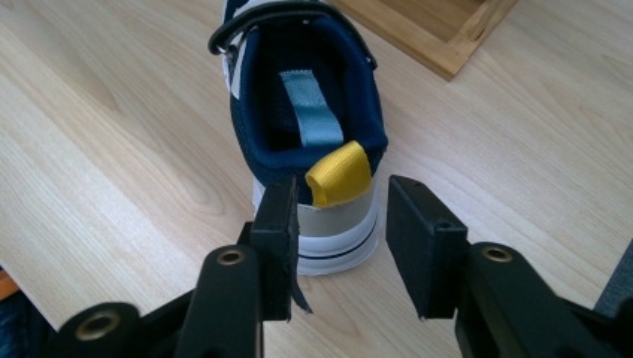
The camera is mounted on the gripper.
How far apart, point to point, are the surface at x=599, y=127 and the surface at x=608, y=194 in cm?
Around 5.3 cm.
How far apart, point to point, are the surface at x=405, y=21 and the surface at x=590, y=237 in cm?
Around 20.9 cm.
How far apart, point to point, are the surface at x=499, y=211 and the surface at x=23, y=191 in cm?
Around 33.1 cm.
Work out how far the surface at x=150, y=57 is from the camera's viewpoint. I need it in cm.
Around 25.9 cm.
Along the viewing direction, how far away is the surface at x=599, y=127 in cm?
Around 24.4 cm.
